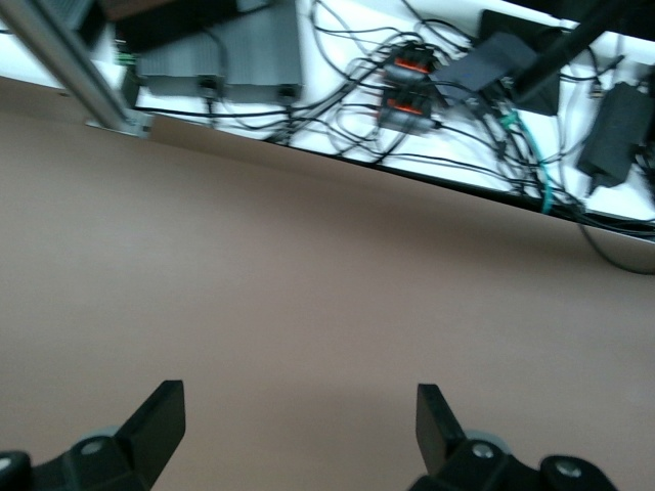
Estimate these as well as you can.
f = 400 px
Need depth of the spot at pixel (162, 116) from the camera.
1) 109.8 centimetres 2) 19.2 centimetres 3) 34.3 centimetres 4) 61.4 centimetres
4
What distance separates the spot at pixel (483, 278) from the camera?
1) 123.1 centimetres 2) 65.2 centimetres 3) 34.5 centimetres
2
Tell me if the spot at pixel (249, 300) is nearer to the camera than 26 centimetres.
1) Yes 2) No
2
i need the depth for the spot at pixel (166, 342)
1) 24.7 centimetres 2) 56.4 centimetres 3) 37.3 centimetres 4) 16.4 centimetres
2
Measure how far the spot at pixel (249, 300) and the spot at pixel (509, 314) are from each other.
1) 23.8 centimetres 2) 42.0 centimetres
2
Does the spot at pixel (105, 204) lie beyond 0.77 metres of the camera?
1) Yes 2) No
2
